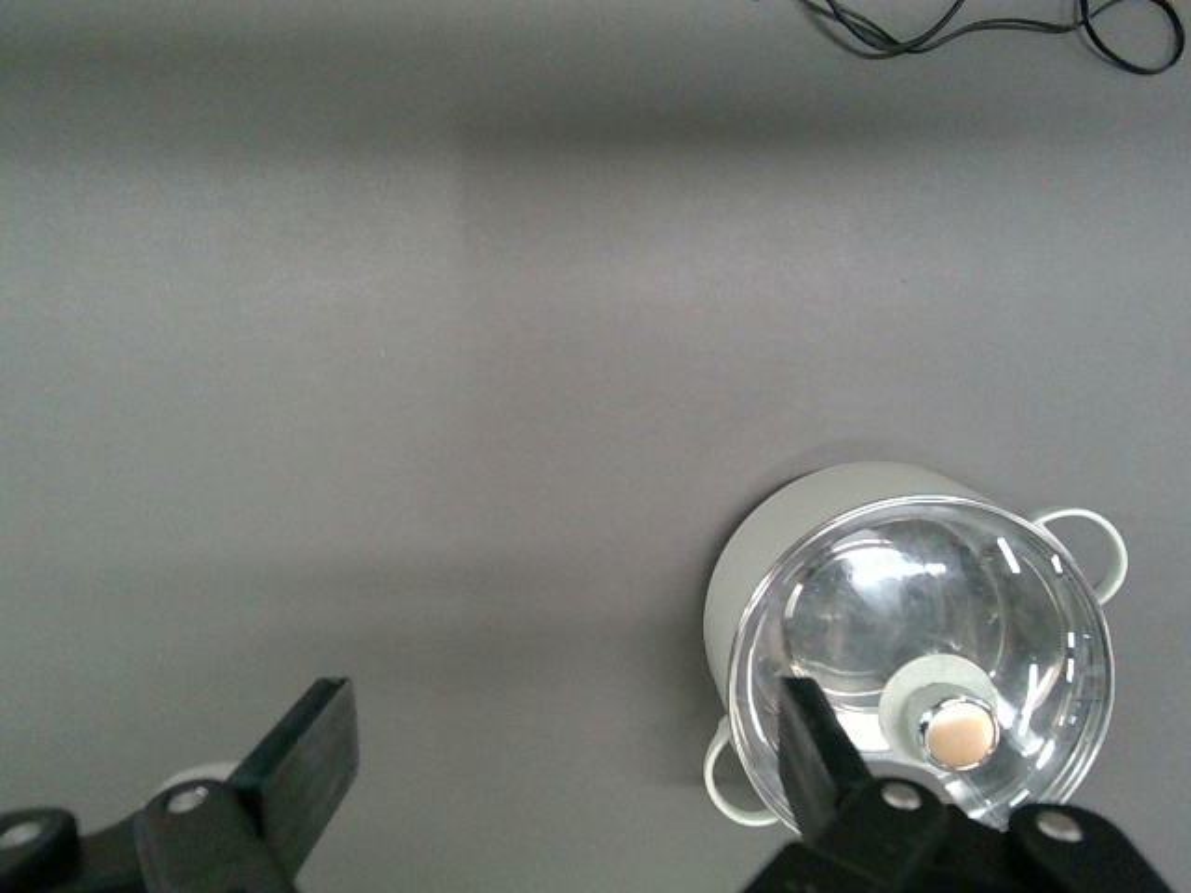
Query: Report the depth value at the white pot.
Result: approximately 48 cm
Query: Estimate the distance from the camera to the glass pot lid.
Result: approximately 52 cm
